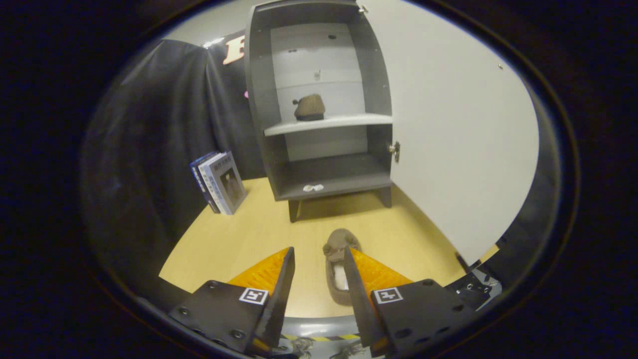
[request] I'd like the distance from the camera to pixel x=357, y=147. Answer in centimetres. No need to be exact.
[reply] Approx. 69 cm
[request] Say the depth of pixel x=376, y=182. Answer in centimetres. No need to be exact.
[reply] Approx. 45 cm
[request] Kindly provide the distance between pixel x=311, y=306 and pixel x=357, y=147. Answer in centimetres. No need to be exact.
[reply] Approx. 67 cm
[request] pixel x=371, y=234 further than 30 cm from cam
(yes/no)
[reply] Yes
